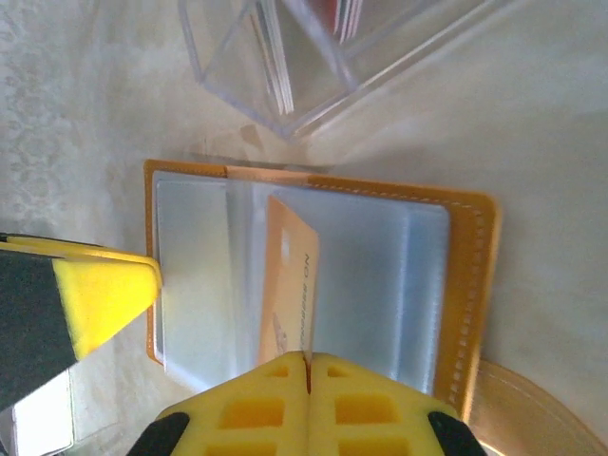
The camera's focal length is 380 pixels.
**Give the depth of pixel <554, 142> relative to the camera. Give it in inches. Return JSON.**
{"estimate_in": 3.1}

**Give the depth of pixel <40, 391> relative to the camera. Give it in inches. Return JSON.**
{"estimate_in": 11.8}

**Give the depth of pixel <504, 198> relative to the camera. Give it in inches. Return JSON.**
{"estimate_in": 3.4}

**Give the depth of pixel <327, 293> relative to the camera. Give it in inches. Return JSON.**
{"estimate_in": 4.3}

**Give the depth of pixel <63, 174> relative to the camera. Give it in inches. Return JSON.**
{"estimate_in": 11.3}

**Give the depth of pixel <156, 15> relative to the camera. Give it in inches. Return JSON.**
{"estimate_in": 7.1}

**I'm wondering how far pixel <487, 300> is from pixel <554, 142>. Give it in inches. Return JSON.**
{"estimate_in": 1.5}

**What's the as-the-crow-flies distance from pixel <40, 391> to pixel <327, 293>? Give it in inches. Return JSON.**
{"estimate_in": 12.3}

